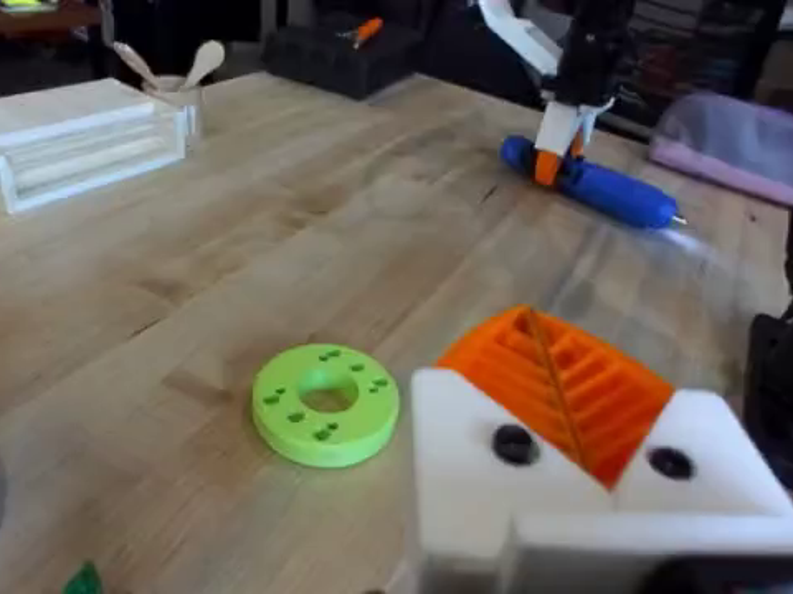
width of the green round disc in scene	8.8 cm
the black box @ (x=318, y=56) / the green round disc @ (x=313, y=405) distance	63.6 cm
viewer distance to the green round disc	37.5 cm
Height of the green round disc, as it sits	2.2 cm
